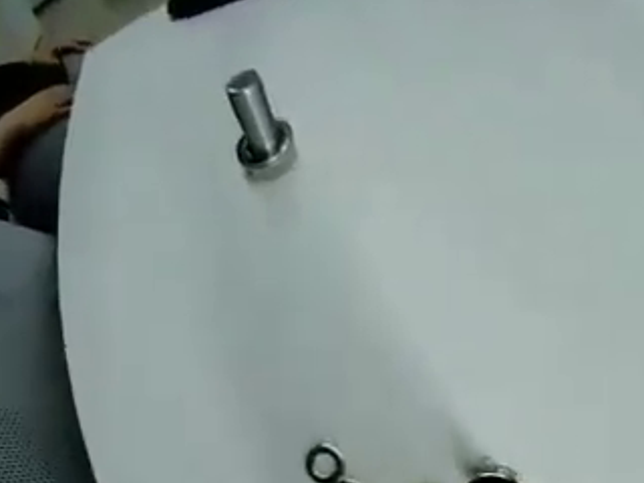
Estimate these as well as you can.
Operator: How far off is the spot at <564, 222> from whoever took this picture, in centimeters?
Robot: around 21.0 cm
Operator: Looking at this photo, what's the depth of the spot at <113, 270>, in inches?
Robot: around 10.4 in
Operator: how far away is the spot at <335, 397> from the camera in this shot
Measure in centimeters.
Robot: around 19.5 cm
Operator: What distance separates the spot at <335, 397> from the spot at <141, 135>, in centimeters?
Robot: around 25.7 cm
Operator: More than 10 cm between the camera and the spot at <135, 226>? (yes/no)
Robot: yes
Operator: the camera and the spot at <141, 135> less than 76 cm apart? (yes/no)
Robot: yes
